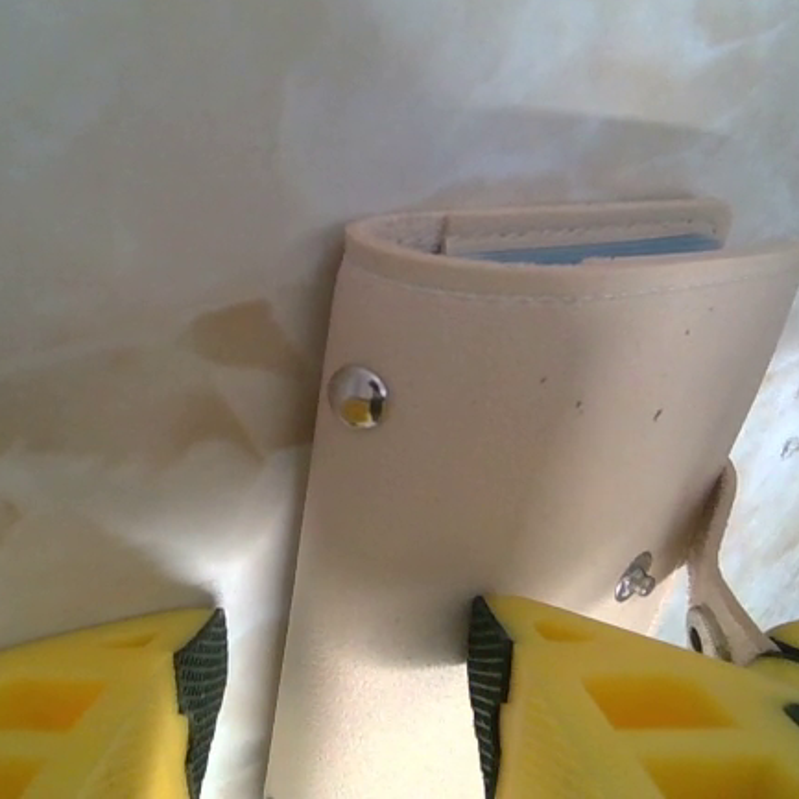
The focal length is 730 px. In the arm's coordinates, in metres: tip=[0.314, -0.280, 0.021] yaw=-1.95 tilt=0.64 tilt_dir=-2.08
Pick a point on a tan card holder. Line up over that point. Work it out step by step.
Tan card holder: at (534, 449)
Going straight down, the gripper lands at: (342, 627)
Offset right in the picture ≈ 0.017 m
Offset up in the picture ≈ 0.028 m
Picture right, in the arm's axes = (cos(yaw), sin(yaw)) = (cos(-1.95), sin(-1.95)) = (-0.370, -0.929)
Picture up, in the arm's axes = (-sin(yaw), cos(yaw)) = (0.929, -0.370)
Move = offset right · picture right + offset up · picture up = 0.017 · (-0.370, -0.929) + 0.028 · (0.929, -0.370) = (0.020, -0.026) m
Target = tip + move = (0.314, -0.280) + (0.020, -0.026) = (0.334, -0.306) m
Distance to move = √(0.020² + (-0.026)²) = 0.033 m
Lined up before moving (within 0.02 m)? 0.033 ≥ 0.02, so no
